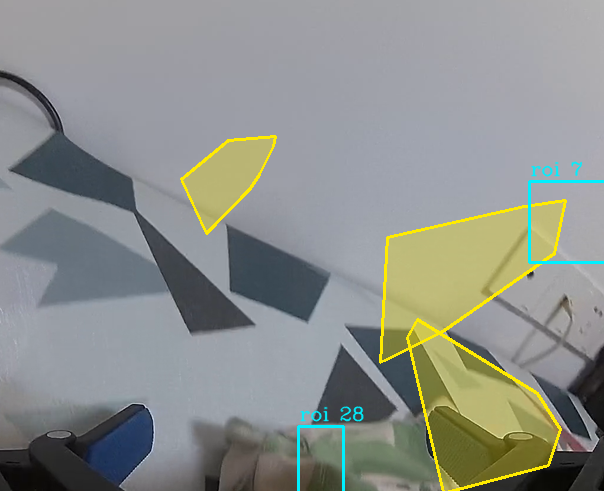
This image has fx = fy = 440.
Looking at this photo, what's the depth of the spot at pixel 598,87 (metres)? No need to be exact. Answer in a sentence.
In camera coordinates, the spot at pixel 598,87 has a depth of 0.40 meters.
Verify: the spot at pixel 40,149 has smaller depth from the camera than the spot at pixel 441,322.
Yep
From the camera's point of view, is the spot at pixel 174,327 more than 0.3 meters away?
Nope
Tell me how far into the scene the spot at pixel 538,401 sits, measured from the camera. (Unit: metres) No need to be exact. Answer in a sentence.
The camera is separated from the spot at pixel 538,401 by 0.46 meters.
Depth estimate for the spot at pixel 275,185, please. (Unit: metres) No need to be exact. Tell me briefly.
The spot at pixel 275,185 sits 0.41 meters from the camera.
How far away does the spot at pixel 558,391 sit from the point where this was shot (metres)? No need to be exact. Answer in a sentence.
The picture puts the spot at pixel 558,391 at a depth of 0.55 meters.
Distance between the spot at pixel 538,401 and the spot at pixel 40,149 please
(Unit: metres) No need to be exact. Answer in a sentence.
The spot at pixel 538,401 and the spot at pixel 40,149 sit about 0.60 meters from each other.
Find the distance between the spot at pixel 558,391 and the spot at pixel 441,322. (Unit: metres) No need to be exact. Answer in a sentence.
The direct distance between the spot at pixel 558,391 and the spot at pixel 441,322 works out to 0.25 meters.
